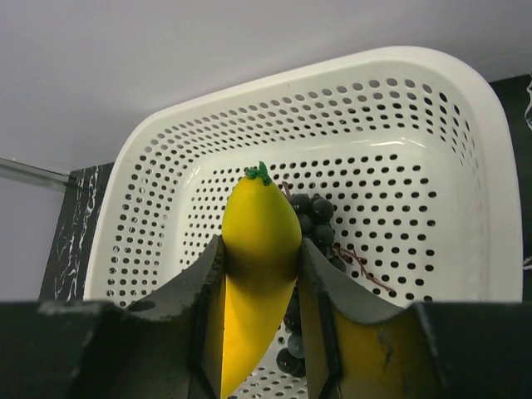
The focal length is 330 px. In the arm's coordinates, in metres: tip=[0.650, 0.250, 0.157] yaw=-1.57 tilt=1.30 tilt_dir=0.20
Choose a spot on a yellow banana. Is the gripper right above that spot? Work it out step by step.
Yellow banana: at (253, 275)
Where the gripper would land: (265, 245)
Gap right in the picture ≈ 0.006 m (measured parallel to the ground, though from here the point appears left of the landing spot)
Gap up in the picture ≈ -0.016 m
Picture right, in the arm's axes = (cos(yaw), sin(yaw)) = (cos(-1.57), sin(-1.57)) = (0.001, -1.000)
Picture up, in the arm's axes = (-sin(yaw), cos(yaw)) = (1.000, 0.001)
Move = gap right × picture right + gap up × picture up = 0.006 × (0.001, -1.000) + (-0.016) × (1.000, 0.001) = (-0.016, -0.006) m
Target = tip + move = (0.650, 0.250) + (-0.016, -0.006) = (0.634, 0.244) m
Distance to move = √((-0.016)² + (-0.006)²) = 0.017 m
Lined up (within 0.02 m)? 0.017 < 0.02, so yes
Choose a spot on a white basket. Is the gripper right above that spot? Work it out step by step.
White basket: at (465, 250)
Where the gripper would land: (265, 245)
Gap right in the picture ≈ 0.070 m
Gap up in the picture ≈ 0.011 m
Picture right, in the arm's axes = (cos(yaw), sin(yaw)) = (cos(-1.57), sin(-1.57)) = (0.001, -1.000)
Picture up, in the arm's axes = (-sin(yaw), cos(yaw)) = (1.000, 0.001)
Move = gap right × picture right + gap up × picture up = 0.070 × (0.001, -1.000) + 0.011 × (1.000, 0.001) = (0.011, -0.070) m
Target = tip + move = (0.650, 0.250) + (0.011, -0.070) = (0.661, 0.180) m
Distance to move = √(0.011² + (-0.070)²) = 0.071 m
Lined up (within 0.02 m)? 0.071 ≥ 0.02, so no
